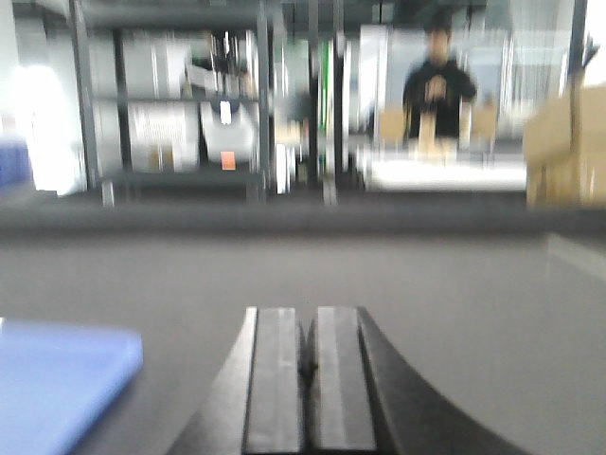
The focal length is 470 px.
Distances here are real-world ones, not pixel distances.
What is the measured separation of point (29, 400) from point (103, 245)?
0.586m

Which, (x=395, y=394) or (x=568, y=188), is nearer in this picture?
(x=395, y=394)

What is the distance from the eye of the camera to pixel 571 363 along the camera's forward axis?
485 mm

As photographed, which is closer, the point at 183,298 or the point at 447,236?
the point at 183,298

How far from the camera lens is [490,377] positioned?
1.537 ft

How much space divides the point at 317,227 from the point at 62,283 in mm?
481

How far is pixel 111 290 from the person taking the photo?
72.2 centimetres

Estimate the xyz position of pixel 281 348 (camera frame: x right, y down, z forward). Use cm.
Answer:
(-0.4, 2.8, 9.5)

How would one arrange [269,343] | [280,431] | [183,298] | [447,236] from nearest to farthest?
[280,431] < [269,343] < [183,298] < [447,236]

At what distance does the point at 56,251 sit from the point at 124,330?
1.539ft

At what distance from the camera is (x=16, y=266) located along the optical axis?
83.2 cm

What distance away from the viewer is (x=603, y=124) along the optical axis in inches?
37.09

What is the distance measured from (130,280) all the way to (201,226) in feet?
0.800

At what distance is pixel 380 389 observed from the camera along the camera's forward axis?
0.271 ft

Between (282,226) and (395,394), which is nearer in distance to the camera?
(395,394)

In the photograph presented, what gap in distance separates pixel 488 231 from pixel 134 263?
69.6 centimetres

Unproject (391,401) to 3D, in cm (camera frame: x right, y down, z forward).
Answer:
(1.5, 3.2, 7.9)

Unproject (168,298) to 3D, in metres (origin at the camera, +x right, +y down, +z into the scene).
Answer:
(-0.193, 0.124, 0.680)

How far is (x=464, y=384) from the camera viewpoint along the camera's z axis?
458 millimetres

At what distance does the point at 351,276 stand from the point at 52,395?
45.7 cm

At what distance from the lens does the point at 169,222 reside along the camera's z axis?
39.35 inches

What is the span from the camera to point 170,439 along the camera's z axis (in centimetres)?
37.5

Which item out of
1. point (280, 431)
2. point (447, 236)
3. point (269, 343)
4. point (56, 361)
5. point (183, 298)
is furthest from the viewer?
point (447, 236)
